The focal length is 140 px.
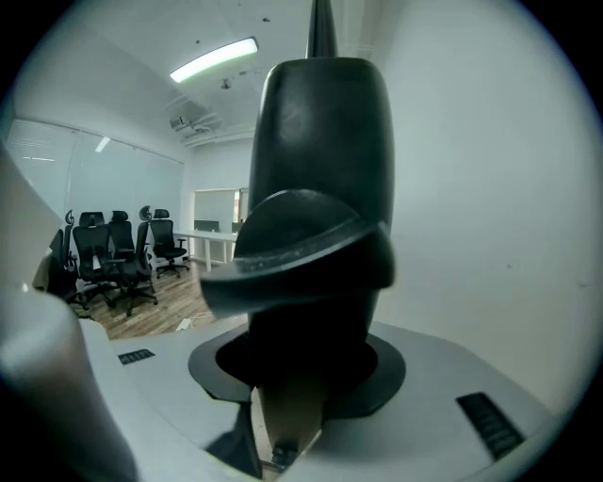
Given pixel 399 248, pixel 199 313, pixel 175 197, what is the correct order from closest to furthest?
pixel 399 248 → pixel 199 313 → pixel 175 197

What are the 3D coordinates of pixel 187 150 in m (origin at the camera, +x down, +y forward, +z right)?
(-2.180, 2.518, -2.741)

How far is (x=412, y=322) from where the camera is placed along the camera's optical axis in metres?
0.602

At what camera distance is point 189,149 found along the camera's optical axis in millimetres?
2578

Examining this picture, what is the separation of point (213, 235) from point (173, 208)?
1331 millimetres

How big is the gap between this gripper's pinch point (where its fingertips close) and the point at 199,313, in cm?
197.4

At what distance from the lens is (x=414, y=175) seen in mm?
708

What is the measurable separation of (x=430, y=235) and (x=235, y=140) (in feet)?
11.976

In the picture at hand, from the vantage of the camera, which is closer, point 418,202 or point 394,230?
point 418,202

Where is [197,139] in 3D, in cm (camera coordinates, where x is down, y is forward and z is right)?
(-228.0, 237.5, -234.0)

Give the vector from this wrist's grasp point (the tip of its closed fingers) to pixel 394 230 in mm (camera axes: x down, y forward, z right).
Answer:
(-132, 850, 706)

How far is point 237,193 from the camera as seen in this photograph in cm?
277.0

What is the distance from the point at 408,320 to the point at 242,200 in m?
3.118

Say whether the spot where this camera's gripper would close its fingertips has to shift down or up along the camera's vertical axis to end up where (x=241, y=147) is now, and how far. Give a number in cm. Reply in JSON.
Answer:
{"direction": "up", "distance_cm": 206.1}

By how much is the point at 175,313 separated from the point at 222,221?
2086 millimetres

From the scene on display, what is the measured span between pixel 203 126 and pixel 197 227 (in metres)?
2.282

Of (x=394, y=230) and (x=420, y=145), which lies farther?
(x=394, y=230)

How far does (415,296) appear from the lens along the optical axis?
2.082 feet

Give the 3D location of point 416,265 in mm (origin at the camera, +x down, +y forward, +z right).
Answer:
(143, 666, 652)

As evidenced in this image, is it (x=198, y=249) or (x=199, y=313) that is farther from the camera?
(x=198, y=249)

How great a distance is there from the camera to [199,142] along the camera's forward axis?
2.433m

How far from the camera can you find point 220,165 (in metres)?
2.717

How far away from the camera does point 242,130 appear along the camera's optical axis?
227.1 centimetres

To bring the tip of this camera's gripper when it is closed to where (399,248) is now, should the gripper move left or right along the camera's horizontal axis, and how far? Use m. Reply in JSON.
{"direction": "right", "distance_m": 0.688}

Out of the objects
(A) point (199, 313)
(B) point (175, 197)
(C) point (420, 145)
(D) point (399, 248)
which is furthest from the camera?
(B) point (175, 197)

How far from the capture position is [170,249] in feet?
7.233

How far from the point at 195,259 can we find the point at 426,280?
4.123 m
